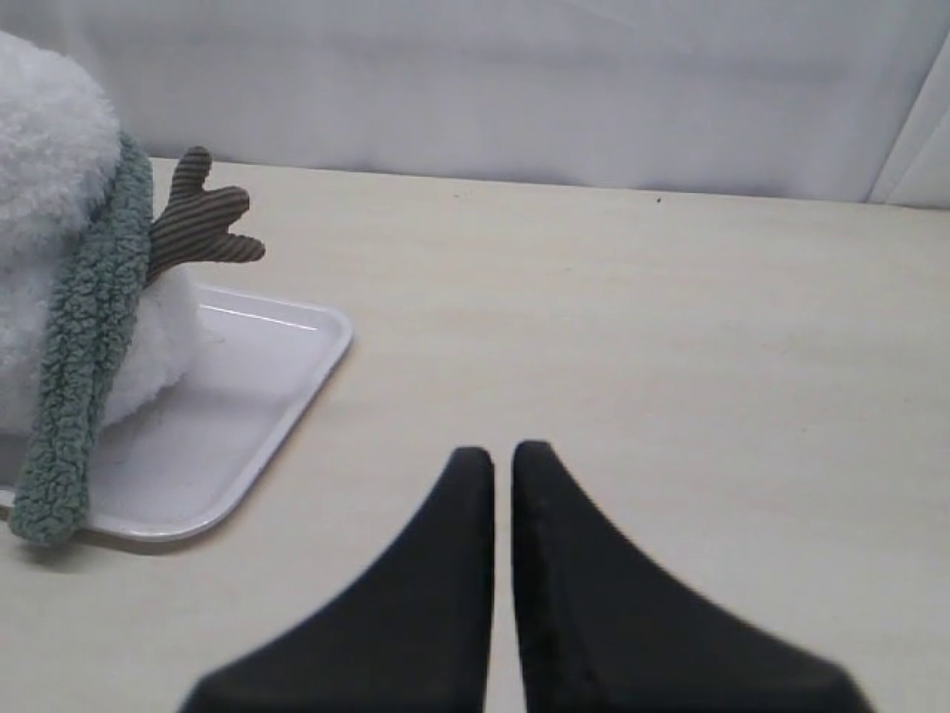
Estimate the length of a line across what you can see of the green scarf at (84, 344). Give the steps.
True span ≈ 18.8 cm
Edge pixels: (37, 542), (133, 141)
Span in pixels = √((133 − 37)² + (542 − 141)²) = 412 px
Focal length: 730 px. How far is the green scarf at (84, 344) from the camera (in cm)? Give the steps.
Depth = focal length × true span / span in pixels = 730 × 18.8 / 412 = 33.3 cm
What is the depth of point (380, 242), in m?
0.584
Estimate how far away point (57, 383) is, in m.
0.314
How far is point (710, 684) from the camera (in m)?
0.053
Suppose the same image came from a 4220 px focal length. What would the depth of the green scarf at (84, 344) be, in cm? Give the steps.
Depth = focal length × true span / span in pixels = 4220 × 18.8 / 412 = 192.6 cm
